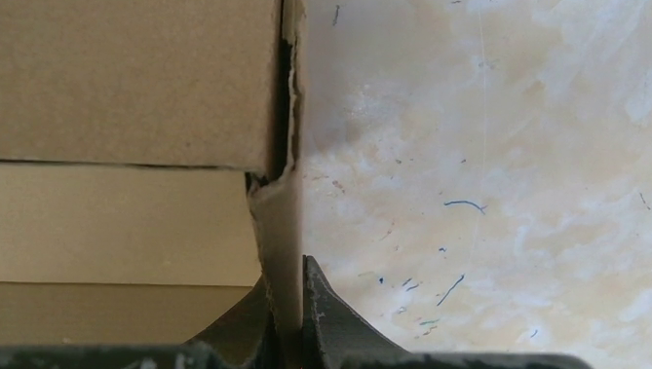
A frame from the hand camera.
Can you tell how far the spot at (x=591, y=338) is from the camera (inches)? It's 9.9 in away.
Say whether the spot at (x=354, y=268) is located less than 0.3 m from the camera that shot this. yes
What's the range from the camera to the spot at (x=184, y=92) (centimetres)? Maybe 6.4 cm.
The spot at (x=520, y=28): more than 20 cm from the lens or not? no
